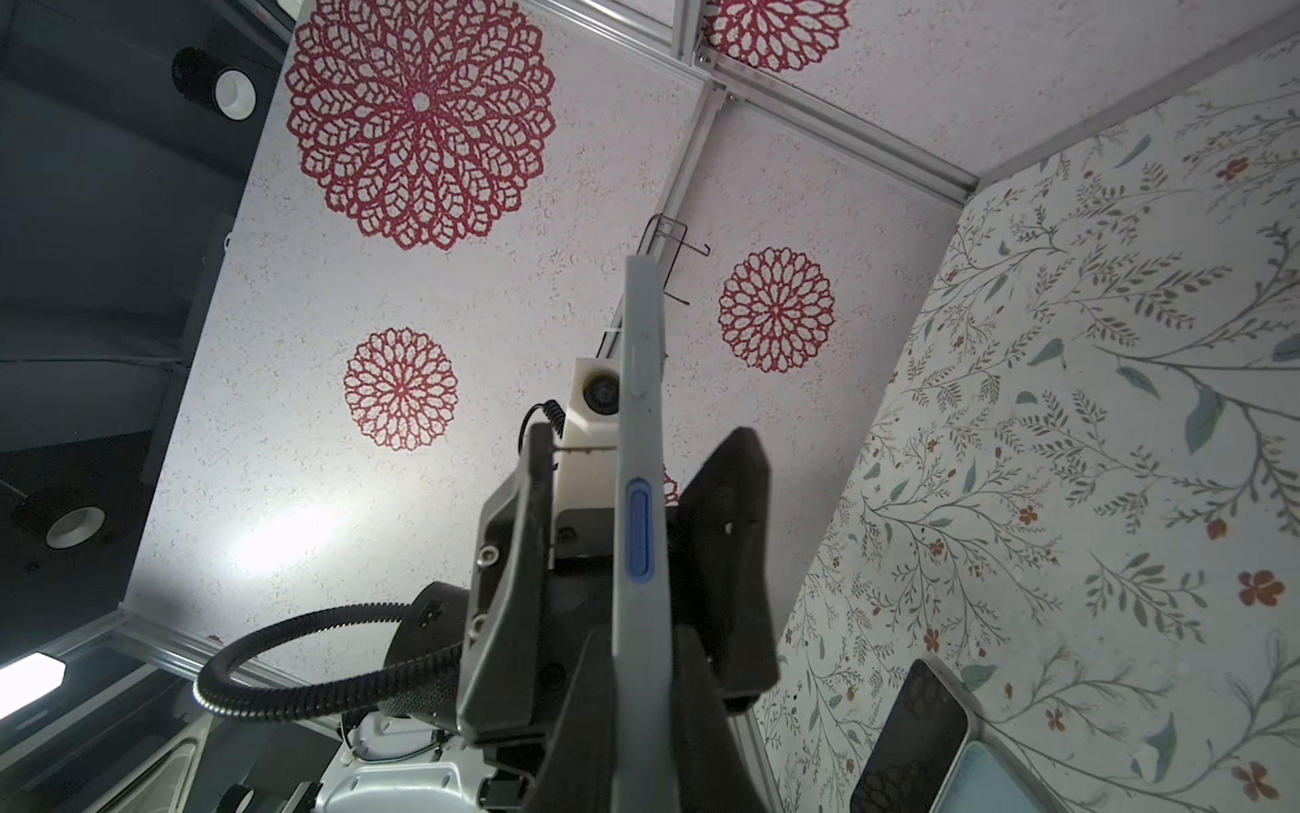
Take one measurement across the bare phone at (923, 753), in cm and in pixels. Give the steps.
Real size ≈ 6.4 cm
Edges: (880, 733), (953, 767)
Apparent size = √((953 − 880)² + (767 − 733)²) = 81 px
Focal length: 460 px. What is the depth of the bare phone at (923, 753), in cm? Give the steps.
Distance from the camera = focal length × real size / apparent size = 460 × 6.4 / 81 = 36.3 cm
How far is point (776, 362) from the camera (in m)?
0.675
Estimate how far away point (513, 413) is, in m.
0.672
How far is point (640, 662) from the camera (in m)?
0.078
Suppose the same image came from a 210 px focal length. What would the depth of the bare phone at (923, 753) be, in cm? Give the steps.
Distance from the camera = focal length × real size / apparent size = 210 × 6.4 / 81 = 16.6 cm
